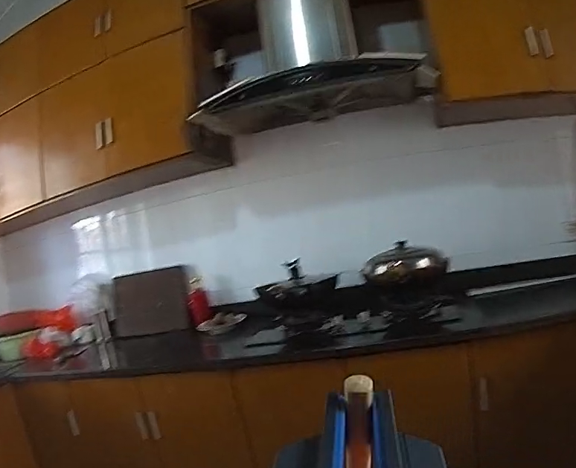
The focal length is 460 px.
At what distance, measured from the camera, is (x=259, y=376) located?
134.7 centimetres

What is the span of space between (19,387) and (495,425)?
1.850 metres

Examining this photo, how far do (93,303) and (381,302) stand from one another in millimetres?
1394

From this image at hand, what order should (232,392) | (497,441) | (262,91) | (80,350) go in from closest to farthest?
(497,441) < (232,392) < (262,91) < (80,350)

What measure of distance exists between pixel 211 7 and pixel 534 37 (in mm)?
1201

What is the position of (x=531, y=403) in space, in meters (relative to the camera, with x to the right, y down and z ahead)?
(0.709, 0.490, 1.136)

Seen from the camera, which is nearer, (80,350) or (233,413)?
(233,413)

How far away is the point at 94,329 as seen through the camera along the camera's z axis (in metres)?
2.070

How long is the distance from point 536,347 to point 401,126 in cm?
102.1

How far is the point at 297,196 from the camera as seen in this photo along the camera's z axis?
188.0 cm

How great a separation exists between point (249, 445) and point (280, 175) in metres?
1.066

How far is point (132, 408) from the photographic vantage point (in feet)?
4.836

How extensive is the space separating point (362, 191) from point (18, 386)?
1.681 m

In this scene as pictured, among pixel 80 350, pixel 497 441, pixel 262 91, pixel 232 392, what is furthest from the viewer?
pixel 80 350

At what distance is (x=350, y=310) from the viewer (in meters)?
1.549

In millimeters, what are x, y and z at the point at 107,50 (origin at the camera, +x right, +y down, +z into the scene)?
(-776, -783, 1719)

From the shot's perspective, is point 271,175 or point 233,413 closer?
point 233,413

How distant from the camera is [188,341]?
66.89 inches

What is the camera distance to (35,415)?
5.339 feet

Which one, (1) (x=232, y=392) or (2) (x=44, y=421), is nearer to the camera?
(1) (x=232, y=392)

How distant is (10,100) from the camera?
74.22 inches

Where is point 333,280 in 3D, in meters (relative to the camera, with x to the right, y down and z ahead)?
(0.154, 0.155, 1.531)

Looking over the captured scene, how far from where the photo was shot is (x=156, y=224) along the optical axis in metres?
2.062
